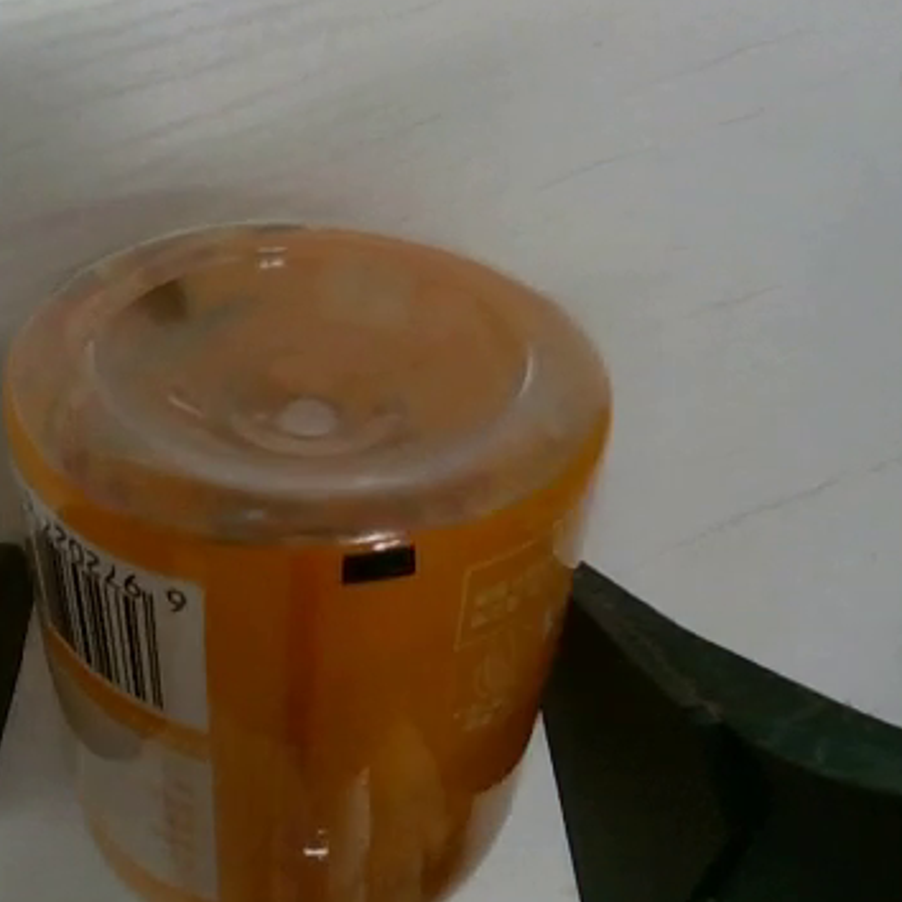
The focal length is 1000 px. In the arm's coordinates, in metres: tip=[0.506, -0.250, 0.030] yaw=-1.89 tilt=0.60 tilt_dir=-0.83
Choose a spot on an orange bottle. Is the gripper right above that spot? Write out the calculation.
Orange bottle: pixel (309, 447)
Going straight down, the gripper lands at: (273, 570)
Error right in the image ≈ -0.007 m, after correcting for the viewing angle (in raw pixels, the point is right of the landing spot)
Error up in the image ≈ 0.035 m
Image right, in the arm's axes = (cos(yaw), sin(yaw)) = (cos(-1.89), sin(-1.89)) = (-0.314, -0.949)
Image up, in the arm's axes = (-sin(yaw), cos(yaw)) = (0.949, -0.314)
Move = error right · image right + error up · image up = -0.007 · (-0.314, -0.949) + 0.035 · (0.949, -0.314) = (0.035, -0.004) m
New position = tip + move = (0.506, -0.250) + (0.035, -0.004) = (0.541, -0.254) m
Length of the move = √(0.035² + (-0.004)²) = 0.035 m
Lined up (within 0.02 m)? 0.035 ≥ 0.02, so no
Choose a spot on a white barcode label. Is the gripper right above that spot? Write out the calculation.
White barcode label: pixel (133, 620)
Going straight down, the gripper lands at: (273, 570)
Error right in the image ≈ -0.026 m
Error up in the image ≈ 0.022 m, after correcting for the viewing angle (in raw pixels, the point is below the landing spot)
Image right, in the arm's axes = (cos(yaw), sin(yaw)) = (cos(-1.89), sin(-1.89)) = (-0.314, -0.949)
Image up, in the arm's axes = (-sin(yaw), cos(yaw)) = (0.949, -0.314)
Move = error right · image right + error up · image up = -0.026 · (-0.314, -0.949) + 0.022 · (0.949, -0.314) = (0.029, 0.018) m
New position = tip + move = (0.506, -0.250) + (0.029, 0.018) = (0.535, -0.232) m
Length of the move = √(0.029² + 0.018²) = 0.034 m
Lined up (within 0.02 m)? 0.034 ≥ 0.02, so no
